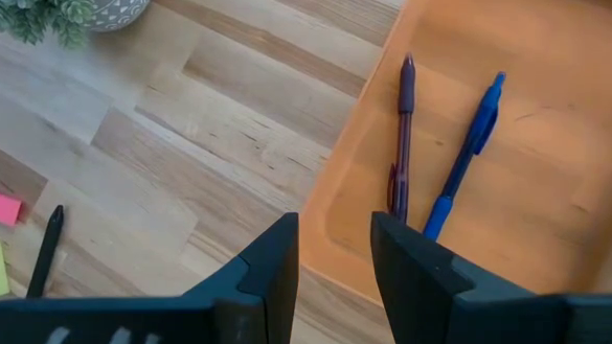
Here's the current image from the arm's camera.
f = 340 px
Vertical direction in the photo, the orange bin located at (551, 220) to the purple pen located at (403, 136): up.
direction to move the orange bin located at (551, 220) to reach the purple pen located at (403, 136), left or right: left
Vertical direction in the photo, the orange bin located at (551, 220) to the blue pen located at (468, 151): up.
On the horizontal axis of the image, the gripper is positioned relative to the blue pen located at (468, 151) on the left.
